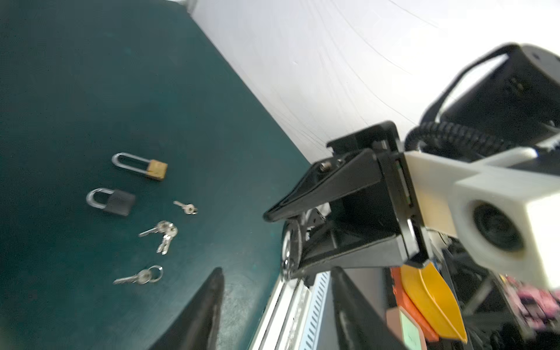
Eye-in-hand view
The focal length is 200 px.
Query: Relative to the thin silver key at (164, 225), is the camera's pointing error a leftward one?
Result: no
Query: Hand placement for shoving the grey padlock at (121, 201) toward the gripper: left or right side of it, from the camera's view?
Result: left
